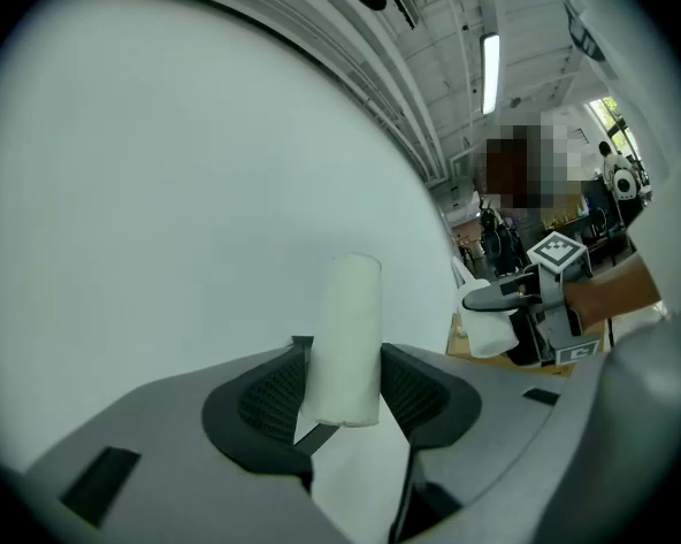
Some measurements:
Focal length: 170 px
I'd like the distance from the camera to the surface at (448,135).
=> Approximately 2165 millimetres.
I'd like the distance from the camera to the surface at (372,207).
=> Approximately 577 millimetres.
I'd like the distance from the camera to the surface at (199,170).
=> Approximately 179 millimetres.
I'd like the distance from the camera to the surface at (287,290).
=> Approximately 249 millimetres.
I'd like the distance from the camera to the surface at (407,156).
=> Approximately 2220 millimetres.
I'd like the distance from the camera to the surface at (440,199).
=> Approximately 4219 millimetres.
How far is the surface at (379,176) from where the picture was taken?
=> Approximately 761 millimetres.
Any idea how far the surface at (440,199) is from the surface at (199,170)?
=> Approximately 5357 millimetres.
